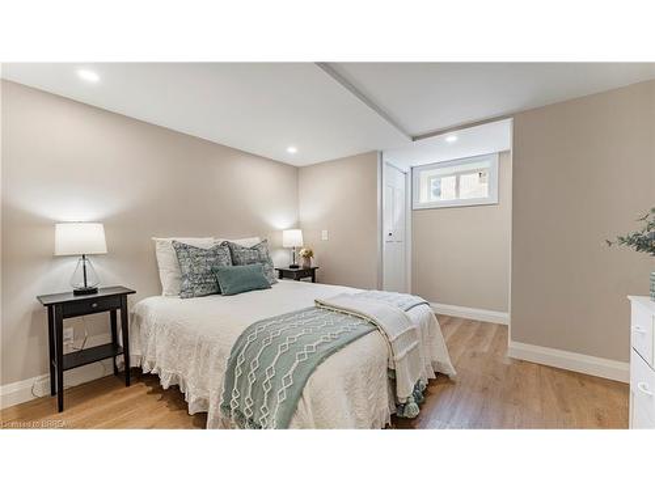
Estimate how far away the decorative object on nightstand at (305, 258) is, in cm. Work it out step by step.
Opposite edges: (306, 247), (306, 268)
Real span ≈ 30.0 cm
Span in pixels = 268 - 247 = 21 px
Focal length ≈ 270 px
Depth = focal length · real span / span in pixels = 270 · 30.0 / 21 = 385.7 cm
